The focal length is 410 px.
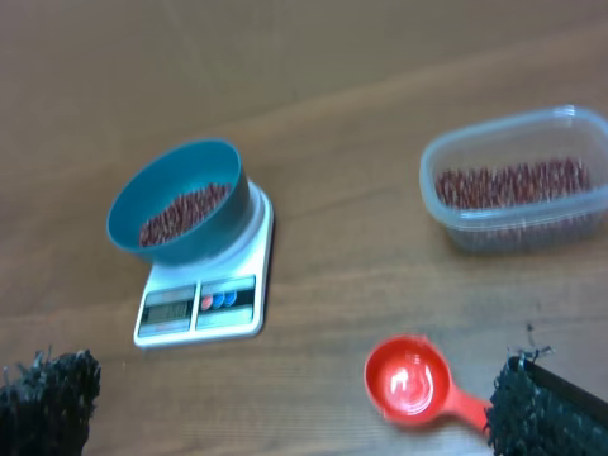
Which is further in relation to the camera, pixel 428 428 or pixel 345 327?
pixel 345 327

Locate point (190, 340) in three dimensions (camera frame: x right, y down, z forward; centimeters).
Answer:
(-11.9, 11.7, 42.9)

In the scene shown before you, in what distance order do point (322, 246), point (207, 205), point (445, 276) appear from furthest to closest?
point (207, 205)
point (322, 246)
point (445, 276)

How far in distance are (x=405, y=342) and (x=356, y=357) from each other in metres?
0.057

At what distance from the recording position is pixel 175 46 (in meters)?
0.650

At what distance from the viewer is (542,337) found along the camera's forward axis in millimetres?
325

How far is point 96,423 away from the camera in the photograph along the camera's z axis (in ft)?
1.354

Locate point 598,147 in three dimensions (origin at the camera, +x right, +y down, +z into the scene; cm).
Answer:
(25.4, -6.9, 35.4)

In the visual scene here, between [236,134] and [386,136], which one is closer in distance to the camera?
[386,136]

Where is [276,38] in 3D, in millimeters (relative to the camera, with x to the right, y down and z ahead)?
(-42, -292, 630)

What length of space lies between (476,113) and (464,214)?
24.9 cm

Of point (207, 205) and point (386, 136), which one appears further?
point (386, 136)

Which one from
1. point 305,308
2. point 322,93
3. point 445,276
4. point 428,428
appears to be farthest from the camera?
point 322,93

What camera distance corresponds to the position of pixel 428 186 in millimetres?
369

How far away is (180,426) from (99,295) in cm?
24.3

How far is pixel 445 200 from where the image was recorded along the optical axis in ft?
1.284

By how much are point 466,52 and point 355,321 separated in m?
0.466

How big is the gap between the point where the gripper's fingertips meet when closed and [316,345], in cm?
30.4

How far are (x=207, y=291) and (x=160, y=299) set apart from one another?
0.202 ft

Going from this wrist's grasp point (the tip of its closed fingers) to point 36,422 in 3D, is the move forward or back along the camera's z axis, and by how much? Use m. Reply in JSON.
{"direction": "back", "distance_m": 0.021}

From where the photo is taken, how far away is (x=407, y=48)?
0.624 metres

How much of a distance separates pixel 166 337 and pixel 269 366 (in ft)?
0.404

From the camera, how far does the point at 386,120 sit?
1.899ft

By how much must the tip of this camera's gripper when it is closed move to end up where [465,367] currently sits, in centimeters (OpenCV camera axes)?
(13.1, 7.8, 23.6)

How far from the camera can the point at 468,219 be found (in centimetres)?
33.7

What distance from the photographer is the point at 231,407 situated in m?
0.377

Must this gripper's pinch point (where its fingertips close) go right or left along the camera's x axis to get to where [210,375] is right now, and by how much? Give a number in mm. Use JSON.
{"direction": "left", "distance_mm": 91}
